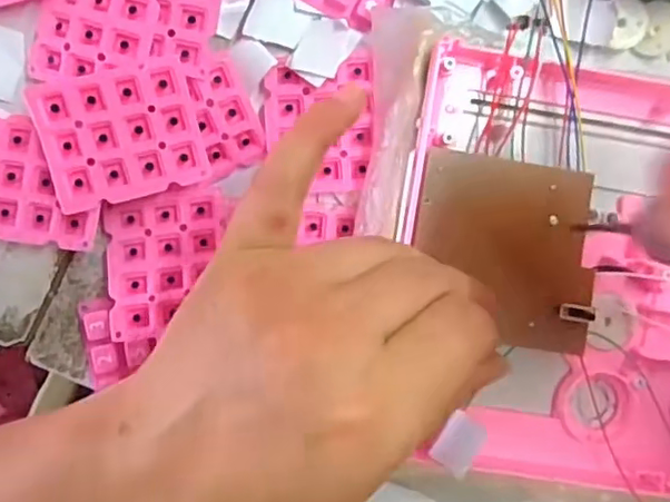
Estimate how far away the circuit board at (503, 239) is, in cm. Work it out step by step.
Edges: (503, 158), (503, 342)
True size: about 7.2 cm
Size in the image = 342 - 158 = 184 px
Focal length: about 660 px
Distance = focal length * true size / size in the image = 660 * 7.2 / 184 = 25.8 cm
